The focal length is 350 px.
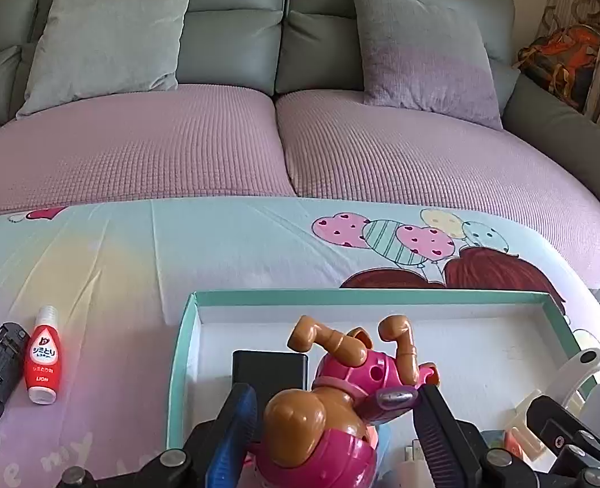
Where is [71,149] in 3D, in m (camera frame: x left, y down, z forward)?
(0.350, -0.159, 0.442)

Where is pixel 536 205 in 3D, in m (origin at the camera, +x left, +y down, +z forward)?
(-0.403, -0.084, 0.503)

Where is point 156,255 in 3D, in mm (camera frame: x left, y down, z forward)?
(120, 6, 276)

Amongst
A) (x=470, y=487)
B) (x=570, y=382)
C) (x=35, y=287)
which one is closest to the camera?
(x=470, y=487)

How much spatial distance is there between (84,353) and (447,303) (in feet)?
0.869

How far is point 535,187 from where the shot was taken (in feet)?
1.780

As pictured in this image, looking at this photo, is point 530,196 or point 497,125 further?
point 497,125

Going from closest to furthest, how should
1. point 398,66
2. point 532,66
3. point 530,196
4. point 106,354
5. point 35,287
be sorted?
point 106,354 < point 35,287 < point 530,196 < point 398,66 < point 532,66

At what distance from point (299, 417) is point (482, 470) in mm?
51

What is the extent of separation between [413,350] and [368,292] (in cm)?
11.1

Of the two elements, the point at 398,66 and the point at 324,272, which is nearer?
the point at 324,272

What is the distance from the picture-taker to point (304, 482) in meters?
0.083

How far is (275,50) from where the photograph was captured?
0.826 m

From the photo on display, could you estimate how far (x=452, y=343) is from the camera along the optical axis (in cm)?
23.3

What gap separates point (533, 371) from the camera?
216mm

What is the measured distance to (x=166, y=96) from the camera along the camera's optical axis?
63.4 cm

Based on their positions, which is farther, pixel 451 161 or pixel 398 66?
pixel 398 66

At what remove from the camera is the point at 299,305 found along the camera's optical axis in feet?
0.743

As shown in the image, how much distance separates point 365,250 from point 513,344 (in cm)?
15.3

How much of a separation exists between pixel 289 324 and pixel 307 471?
14.8 cm

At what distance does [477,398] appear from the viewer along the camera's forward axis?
19.8 cm

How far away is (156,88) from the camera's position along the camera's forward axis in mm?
664

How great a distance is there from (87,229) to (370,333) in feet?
0.915
